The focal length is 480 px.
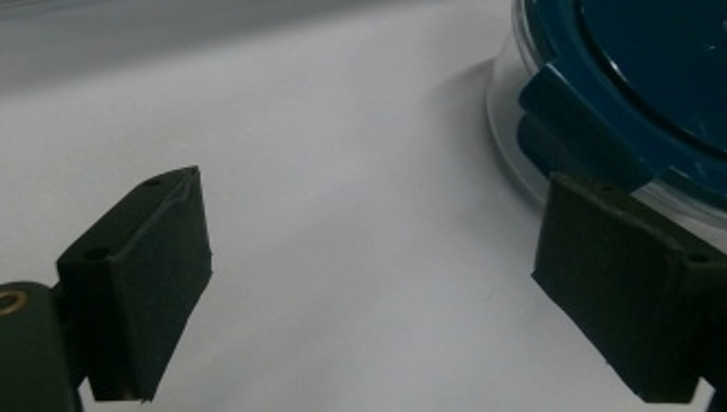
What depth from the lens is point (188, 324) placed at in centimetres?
15.0

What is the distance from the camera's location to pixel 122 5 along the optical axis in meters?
0.21

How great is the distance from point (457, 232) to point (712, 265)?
0.427 ft

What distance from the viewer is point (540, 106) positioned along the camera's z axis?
6.83 inches

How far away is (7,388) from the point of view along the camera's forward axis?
0.05 meters

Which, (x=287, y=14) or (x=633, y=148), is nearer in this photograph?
(x=633, y=148)

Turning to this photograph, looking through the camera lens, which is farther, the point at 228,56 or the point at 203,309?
the point at 228,56

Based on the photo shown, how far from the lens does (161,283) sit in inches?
3.24

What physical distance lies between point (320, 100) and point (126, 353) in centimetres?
16.1

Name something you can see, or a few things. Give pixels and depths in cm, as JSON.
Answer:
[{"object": "container", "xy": [664, 89], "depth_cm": 17.3}]

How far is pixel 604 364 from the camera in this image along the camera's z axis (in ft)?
0.63

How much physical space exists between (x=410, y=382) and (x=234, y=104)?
0.13 meters

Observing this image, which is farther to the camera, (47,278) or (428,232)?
(428,232)

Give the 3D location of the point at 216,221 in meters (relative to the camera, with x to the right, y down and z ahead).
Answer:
(-0.053, 0.006, 0.171)

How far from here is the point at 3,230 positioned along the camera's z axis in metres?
0.15

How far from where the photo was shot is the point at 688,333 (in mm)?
77

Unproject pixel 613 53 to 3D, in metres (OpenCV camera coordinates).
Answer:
(0.089, -0.054, 0.174)

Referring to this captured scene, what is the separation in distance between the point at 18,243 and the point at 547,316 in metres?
0.19
